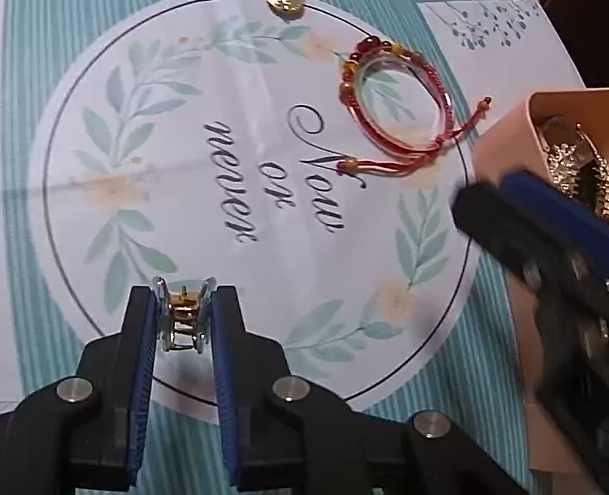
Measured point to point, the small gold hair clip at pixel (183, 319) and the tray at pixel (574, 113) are 232 millimeters apart.
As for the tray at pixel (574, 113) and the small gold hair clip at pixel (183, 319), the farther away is the tray.
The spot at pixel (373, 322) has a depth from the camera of 190 millimeters.
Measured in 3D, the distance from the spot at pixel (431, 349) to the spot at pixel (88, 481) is 158 millimeters.
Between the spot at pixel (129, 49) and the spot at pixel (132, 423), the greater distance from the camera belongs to the spot at pixel (129, 49).
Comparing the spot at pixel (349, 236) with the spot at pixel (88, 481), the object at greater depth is the spot at pixel (349, 236).
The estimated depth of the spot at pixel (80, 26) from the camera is 178 millimeters.
